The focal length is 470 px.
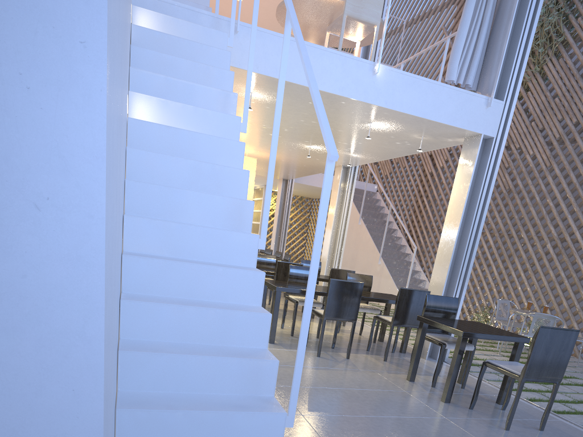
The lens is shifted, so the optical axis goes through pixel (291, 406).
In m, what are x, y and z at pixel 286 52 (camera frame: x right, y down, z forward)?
(-0.01, -0.91, 1.20)

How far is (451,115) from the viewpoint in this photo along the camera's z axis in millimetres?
2366

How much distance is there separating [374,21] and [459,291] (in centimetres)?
140

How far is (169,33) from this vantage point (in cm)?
182

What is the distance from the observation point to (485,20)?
2.34 meters

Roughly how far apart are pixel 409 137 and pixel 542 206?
202 centimetres

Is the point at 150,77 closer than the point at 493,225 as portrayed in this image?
Yes

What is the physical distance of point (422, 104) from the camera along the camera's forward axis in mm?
2303

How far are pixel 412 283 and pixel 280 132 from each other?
2.65m

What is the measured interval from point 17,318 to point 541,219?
4.76 m

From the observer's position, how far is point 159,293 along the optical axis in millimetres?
1201

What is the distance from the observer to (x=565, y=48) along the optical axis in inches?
157

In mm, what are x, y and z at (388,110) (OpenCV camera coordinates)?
(475, -1451, 2290)

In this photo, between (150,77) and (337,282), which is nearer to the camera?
(150,77)

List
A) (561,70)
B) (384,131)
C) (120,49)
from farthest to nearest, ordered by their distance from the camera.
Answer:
(561,70) → (384,131) → (120,49)

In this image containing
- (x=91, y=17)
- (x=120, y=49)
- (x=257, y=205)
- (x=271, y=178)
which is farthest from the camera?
(x=257, y=205)

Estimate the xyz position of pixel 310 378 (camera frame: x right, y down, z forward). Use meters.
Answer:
(0.08, -0.13, 2.12)

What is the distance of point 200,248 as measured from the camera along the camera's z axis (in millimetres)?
1297

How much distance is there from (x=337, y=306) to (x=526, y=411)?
3.40 ft

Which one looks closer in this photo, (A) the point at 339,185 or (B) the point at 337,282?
(B) the point at 337,282

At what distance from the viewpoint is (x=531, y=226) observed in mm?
4206

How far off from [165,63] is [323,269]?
2.87 m

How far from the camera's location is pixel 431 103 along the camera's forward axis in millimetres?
2315
